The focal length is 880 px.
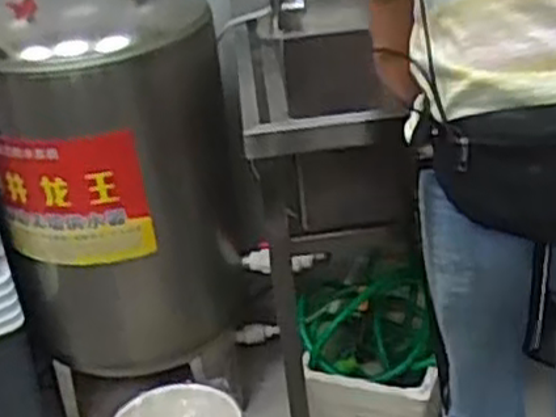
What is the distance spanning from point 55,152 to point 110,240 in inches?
7.53

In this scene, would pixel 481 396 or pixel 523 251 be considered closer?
pixel 523 251

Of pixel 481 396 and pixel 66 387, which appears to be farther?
pixel 66 387

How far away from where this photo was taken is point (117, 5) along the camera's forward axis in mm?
1576

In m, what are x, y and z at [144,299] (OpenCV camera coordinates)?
(-0.255, 0.175, 1.710)

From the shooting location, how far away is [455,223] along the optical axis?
1.027 meters

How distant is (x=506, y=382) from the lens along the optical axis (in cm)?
122.0

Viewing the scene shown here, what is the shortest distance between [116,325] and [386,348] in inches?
22.53

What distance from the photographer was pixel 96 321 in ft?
5.651

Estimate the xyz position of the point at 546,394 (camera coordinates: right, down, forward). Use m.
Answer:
(0.462, 0.320, 1.511)

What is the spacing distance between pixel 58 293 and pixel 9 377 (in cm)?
19.8

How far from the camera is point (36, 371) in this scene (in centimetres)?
176.3

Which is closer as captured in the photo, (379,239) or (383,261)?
(379,239)

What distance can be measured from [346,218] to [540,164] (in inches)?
27.12

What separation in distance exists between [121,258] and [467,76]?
0.848 meters

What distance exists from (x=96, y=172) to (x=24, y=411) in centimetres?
56.6

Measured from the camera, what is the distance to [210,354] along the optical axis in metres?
1.907

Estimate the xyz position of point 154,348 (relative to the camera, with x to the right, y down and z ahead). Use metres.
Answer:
(-0.250, 0.282, 1.805)

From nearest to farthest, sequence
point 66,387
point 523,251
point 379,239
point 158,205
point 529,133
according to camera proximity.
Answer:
point 529,133 < point 523,251 < point 379,239 < point 158,205 < point 66,387

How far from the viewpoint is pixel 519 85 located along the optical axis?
93.3cm

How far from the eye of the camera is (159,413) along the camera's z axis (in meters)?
1.562

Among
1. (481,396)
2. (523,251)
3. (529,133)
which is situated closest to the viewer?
(529,133)

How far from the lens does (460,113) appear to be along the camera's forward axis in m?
0.989
